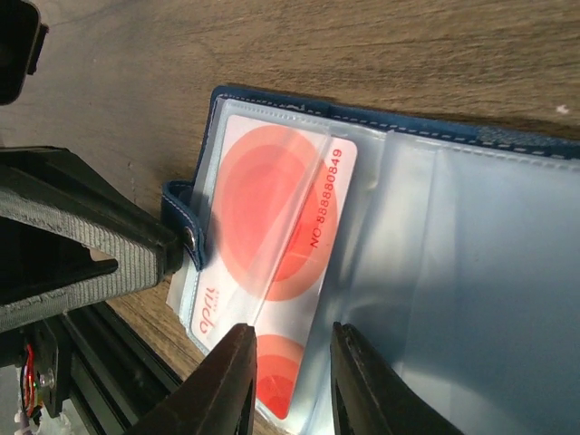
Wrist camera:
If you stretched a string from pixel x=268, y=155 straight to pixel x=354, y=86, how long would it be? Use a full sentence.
The straight-line distance between pixel x=268, y=155 and pixel x=354, y=86 is 3.2 centimeters.

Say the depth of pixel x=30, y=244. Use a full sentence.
Pixel x=30, y=244 appears at a camera distance of 14.3 centimeters.

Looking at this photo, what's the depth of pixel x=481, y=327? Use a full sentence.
The distance from the camera to pixel x=481, y=327 is 7.4 centimeters.

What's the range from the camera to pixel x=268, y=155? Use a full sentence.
Pixel x=268, y=155 is at a depth of 10.8 centimeters.

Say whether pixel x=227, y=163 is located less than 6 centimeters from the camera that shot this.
No

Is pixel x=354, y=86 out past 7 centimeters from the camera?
Yes

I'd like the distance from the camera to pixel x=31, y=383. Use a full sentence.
From where the picture was taken, pixel x=31, y=383 is about 29.8 centimeters away.

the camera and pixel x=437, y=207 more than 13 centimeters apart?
No

